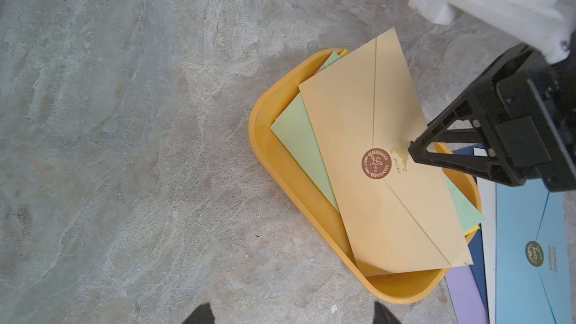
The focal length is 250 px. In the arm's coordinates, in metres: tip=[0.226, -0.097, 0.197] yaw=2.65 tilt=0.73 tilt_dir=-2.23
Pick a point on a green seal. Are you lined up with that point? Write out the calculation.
Green seal: at (534, 251)
Where the gripper would land if lowered vertically: (270, 264)
Error right in the image ≈ 0.347 m
Error up in the image ≈ 0.010 m
Image right, in the arm's axes = (cos(yaw), sin(yaw)) = (cos(2.65), sin(2.65)) = (-0.882, 0.472)
Image up, in the arm's axes = (-sin(yaw), cos(yaw)) = (-0.472, -0.882)
Move = error right × image right + error up × image up = 0.347 × (-0.882, 0.472) + 0.010 × (-0.472, -0.882) = (-0.311, 0.155) m
Goal = tip + move = (0.226, -0.097) + (-0.311, 0.155) = (-0.085, 0.058) m
Distance to move = √((-0.311)² + 0.155²) = 0.347 m
Lined up (within 0.02 m)? 0.347 ≥ 0.02, so no
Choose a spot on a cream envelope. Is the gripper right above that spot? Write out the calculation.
Cream envelope: at (360, 99)
Where the gripper would land if lowered vertically: (270, 264)
Error right in the image ≈ 0.089 m
Error up in the image ≈ 0.159 m
Image right, in the arm's axes = (cos(yaw), sin(yaw)) = (cos(2.65), sin(2.65)) = (-0.882, 0.472)
Image up, in the arm's axes = (-sin(yaw), cos(yaw)) = (-0.472, -0.882)
Move = error right × image right + error up × image up = 0.089 × (-0.882, 0.472) + 0.159 × (-0.472, -0.882) = (-0.154, -0.098) m
Goal = tip + move = (0.226, -0.097) + (-0.154, -0.098) = (0.072, -0.195) m
Distance to move = √((-0.154)² + (-0.098)²) = 0.183 m
Lined up (within 0.02 m)? 0.183 ≥ 0.02, so no
